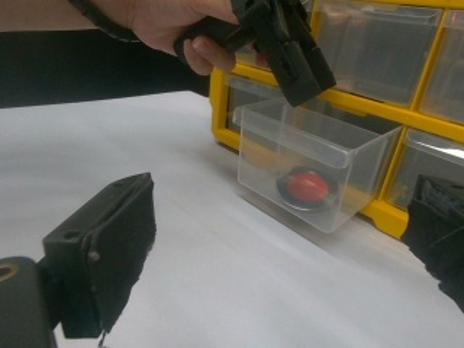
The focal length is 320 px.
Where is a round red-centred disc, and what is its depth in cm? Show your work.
Location: (308, 184)
Edges: (308, 171), (308, 202)
Size in pixels = 202 - 171 = 31 px
Physical size ≈ 2.8 cm
Depth = focal length × physical size / size in pixels = 320 × 2.8 / 31 = 28.9 cm
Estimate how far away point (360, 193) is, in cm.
27.6
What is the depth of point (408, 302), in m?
0.24
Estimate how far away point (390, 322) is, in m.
0.22
